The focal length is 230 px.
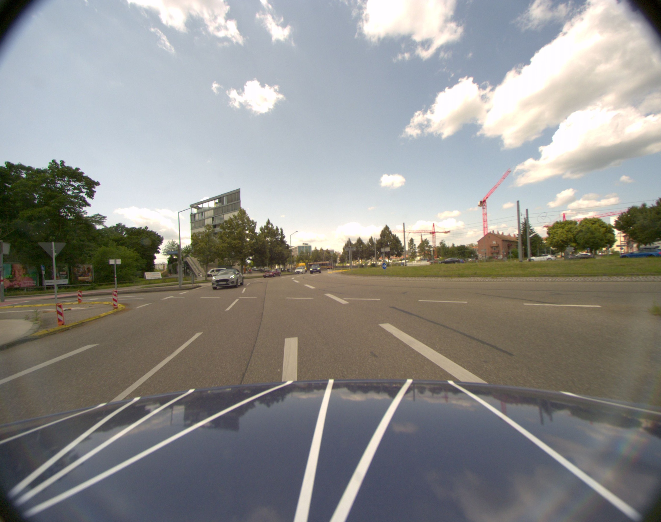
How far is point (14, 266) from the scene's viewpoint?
24.2 meters

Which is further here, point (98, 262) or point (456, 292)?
point (98, 262)

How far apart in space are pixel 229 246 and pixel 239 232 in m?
3.26

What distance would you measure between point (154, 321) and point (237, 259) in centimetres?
3524

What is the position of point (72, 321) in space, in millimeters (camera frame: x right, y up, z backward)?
(-9987, -2229, -8926)

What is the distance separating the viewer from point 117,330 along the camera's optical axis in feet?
22.8

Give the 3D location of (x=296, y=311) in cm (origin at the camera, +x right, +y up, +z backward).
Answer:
(-126, -170, -824)

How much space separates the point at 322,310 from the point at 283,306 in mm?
2117

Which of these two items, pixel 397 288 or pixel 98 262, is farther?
pixel 98 262

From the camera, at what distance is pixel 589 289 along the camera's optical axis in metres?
9.09

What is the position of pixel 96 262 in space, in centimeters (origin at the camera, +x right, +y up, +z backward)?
(-3736, 21, -3677)

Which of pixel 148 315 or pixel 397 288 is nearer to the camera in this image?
pixel 148 315

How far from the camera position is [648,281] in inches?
387

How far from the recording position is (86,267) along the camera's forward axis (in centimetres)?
3389

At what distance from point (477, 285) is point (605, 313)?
21.1ft

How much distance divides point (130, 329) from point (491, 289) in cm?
1362

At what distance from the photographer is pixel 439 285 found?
42.7 feet

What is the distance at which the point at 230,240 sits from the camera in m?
40.5

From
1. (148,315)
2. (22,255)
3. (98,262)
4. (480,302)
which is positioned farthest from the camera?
(98,262)

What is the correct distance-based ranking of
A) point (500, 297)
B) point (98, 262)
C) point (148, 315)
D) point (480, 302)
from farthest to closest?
point (98, 262)
point (148, 315)
point (500, 297)
point (480, 302)

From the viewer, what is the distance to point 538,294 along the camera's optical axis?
873 centimetres

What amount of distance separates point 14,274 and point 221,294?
2770cm

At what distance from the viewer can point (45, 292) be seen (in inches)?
937
